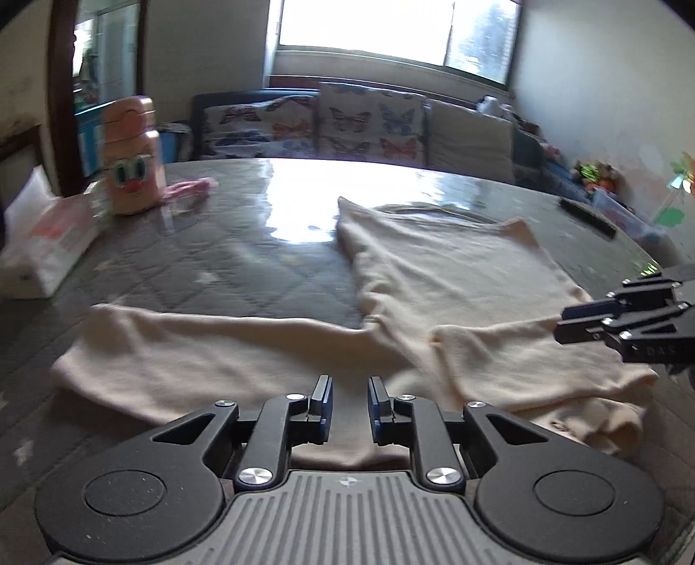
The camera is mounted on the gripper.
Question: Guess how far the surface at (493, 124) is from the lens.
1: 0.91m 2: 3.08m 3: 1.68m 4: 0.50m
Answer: 3

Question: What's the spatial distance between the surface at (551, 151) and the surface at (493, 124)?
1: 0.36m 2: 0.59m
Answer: 2

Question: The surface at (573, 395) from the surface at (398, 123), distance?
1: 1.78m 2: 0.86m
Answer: 1

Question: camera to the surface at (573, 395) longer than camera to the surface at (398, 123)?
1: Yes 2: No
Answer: 2

